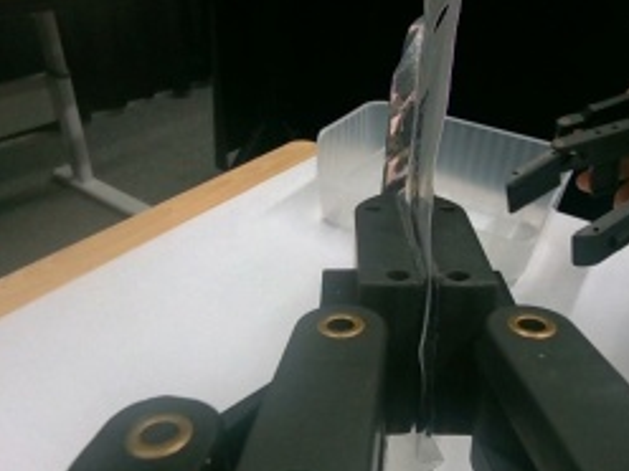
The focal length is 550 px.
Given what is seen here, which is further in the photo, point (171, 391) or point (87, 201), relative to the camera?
point (87, 201)

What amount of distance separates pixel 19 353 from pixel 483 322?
0.417m

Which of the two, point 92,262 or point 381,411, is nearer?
point 381,411

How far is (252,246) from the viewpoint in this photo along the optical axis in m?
0.538

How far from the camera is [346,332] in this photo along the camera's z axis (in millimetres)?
74

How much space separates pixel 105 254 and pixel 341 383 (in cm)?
50.9

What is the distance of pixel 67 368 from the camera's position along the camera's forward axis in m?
0.404

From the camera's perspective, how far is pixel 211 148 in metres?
2.236

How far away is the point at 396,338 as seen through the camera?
3.28 inches

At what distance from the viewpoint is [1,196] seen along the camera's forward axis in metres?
1.896

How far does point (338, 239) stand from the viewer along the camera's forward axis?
55.5cm

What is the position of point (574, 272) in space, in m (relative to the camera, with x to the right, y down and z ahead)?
(0.256, 0.036, 0.516)

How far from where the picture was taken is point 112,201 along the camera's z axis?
1832mm

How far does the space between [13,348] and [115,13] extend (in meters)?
2.229

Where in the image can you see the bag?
[429,105]

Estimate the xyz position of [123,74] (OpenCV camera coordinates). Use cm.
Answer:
(-80.3, -68.2, 245.3)

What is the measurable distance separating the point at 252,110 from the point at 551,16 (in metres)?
0.854

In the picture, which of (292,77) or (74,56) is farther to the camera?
(74,56)
